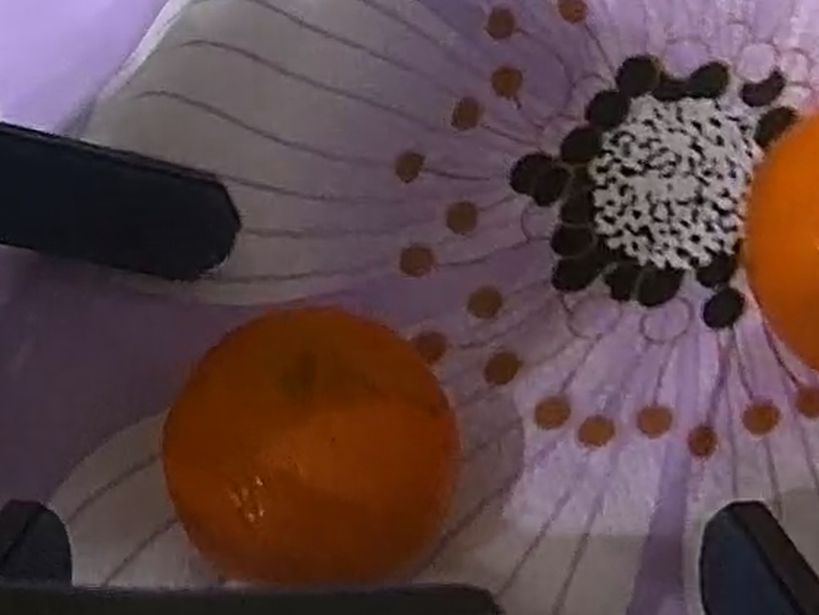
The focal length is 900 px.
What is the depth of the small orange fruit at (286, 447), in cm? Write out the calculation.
Actual size ≈ 4.1 cm
Edge pixels: (162, 447), (457, 447)
Size in pixels = 457 - 162 = 295 px
Distance = focal length × actual size / size in pixels = 900 × 4.1 / 295 = 12.5 cm
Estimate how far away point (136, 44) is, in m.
0.185
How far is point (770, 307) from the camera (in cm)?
12.7
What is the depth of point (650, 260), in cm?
15.1
